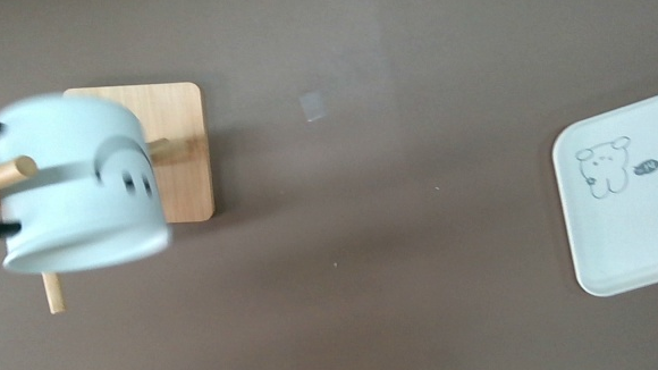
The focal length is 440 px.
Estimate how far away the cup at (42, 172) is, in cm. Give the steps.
Actual span ≈ 9.2 cm
Edges: (23, 100), (69, 271)
Span in the image = √((69 - 23)² + (271 - 100)²) = 177 px
Depth = focal length × actual span / span in the image = 440 × 9.2 / 177 = 22.9 cm
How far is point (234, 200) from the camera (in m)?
0.53
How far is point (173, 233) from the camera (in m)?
0.55
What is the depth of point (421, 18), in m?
0.47
